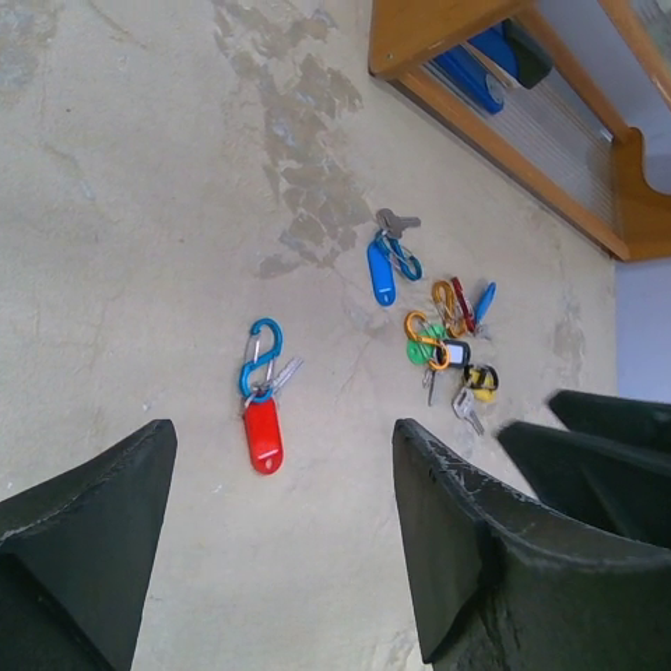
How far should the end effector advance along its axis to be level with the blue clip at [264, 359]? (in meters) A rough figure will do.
0.13 m

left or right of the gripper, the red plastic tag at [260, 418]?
left

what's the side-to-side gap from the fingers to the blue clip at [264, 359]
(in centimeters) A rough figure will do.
left by 2 cm

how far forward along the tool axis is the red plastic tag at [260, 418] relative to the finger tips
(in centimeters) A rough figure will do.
10 cm

